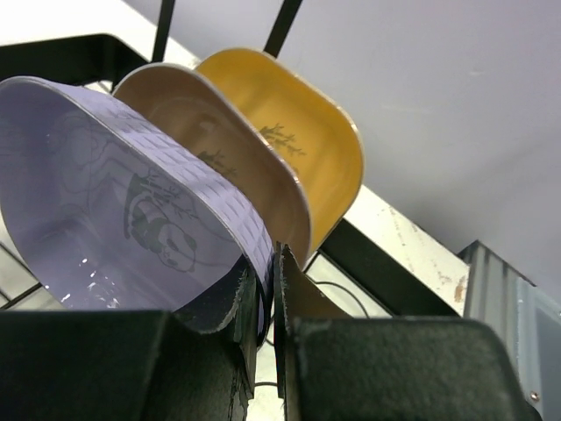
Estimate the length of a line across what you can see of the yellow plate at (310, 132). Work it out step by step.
Real size ≈ 12.1 cm
Edges: (244, 48), (347, 209)
Size in pixels = √((347 − 244)² + (209 − 48)²) = 191 px
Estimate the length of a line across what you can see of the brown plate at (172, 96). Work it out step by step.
Real size ≈ 12.0 cm
Edges: (139, 68), (310, 224)
Size in pixels = √((310 − 139)² + (224 − 68)²) = 231 px
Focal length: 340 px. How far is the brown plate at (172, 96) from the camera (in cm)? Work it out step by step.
Distance from the camera = focal length × real size / size in pixels = 340 × 12.0 / 231 = 17.7 cm
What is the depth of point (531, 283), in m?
0.46
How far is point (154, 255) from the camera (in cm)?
18.0
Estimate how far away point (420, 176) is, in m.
0.46
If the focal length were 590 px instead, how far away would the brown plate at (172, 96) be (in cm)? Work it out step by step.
Distance from the camera = focal length × real size / size in pixels = 590 × 12.0 / 231 = 30.6 cm
